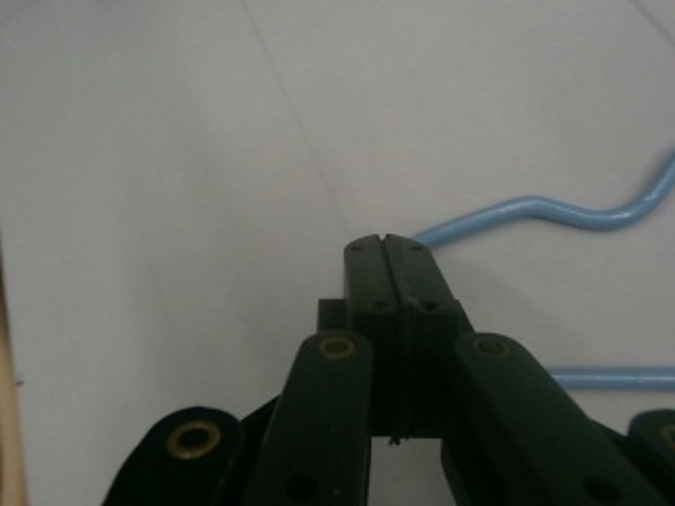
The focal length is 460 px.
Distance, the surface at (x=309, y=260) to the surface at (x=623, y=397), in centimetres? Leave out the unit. 7.7
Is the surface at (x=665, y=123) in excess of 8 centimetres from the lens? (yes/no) Yes
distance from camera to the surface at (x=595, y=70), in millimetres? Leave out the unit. 113
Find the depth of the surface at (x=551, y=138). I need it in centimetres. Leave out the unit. 11.2
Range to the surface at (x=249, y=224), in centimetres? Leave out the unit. 12.9
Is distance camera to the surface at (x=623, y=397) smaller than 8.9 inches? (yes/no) Yes
